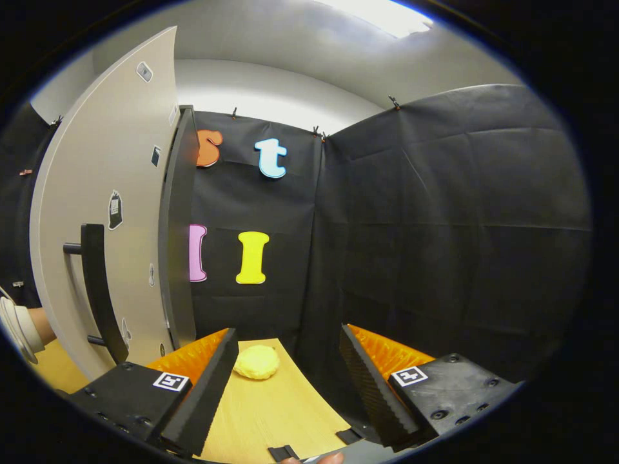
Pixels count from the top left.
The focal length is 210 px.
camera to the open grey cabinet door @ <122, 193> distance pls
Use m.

roughly 0.054 m

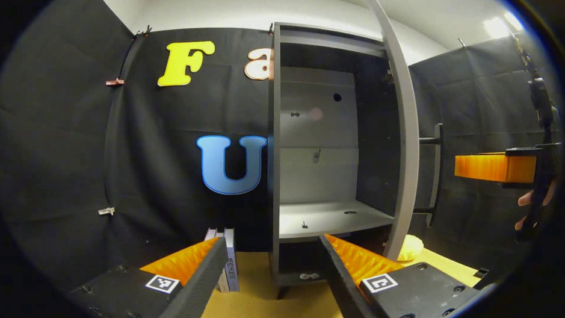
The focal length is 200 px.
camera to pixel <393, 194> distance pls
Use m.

roughly 0.527 m

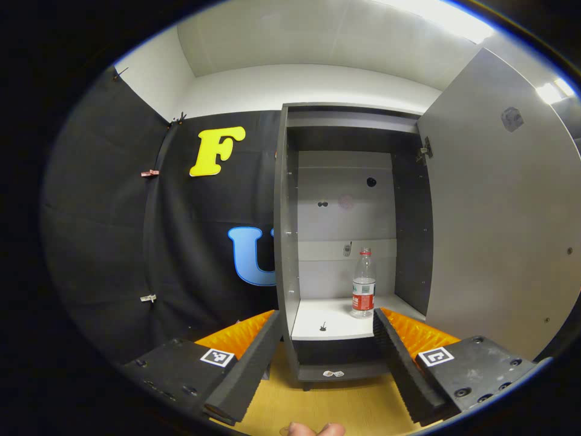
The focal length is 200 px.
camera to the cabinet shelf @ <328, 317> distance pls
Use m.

roughly 0.494 m

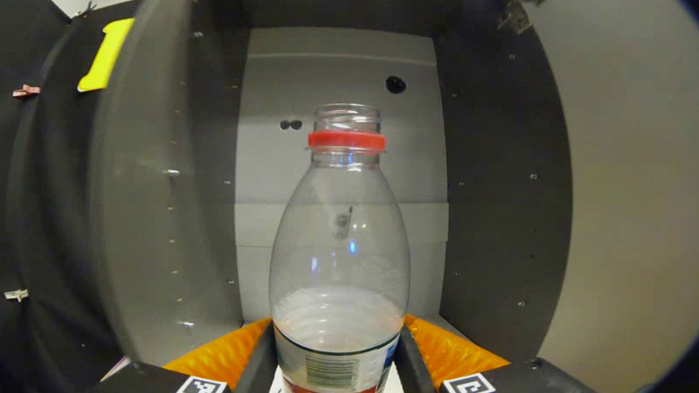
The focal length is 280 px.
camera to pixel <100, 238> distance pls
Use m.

roughly 0.117 m

